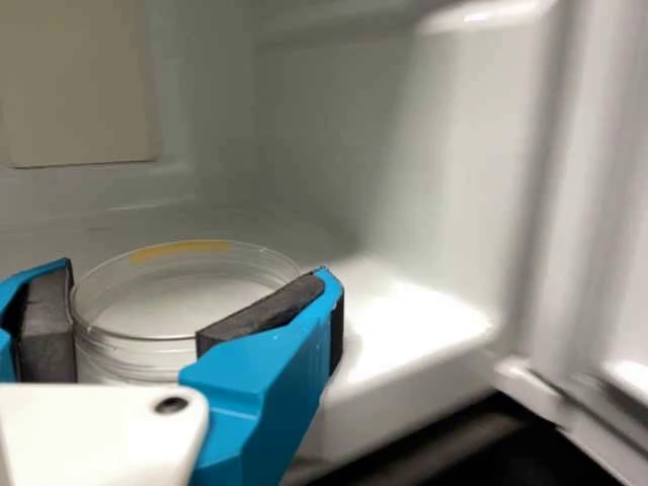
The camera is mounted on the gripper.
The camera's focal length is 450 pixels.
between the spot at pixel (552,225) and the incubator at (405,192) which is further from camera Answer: incubator at (405,192)
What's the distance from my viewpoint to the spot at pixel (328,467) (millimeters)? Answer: 169
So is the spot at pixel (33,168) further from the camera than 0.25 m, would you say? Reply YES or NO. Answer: YES
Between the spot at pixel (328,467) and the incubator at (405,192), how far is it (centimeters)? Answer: 12.9
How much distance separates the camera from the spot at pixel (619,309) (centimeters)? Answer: 15.5
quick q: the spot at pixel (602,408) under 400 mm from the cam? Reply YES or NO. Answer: YES
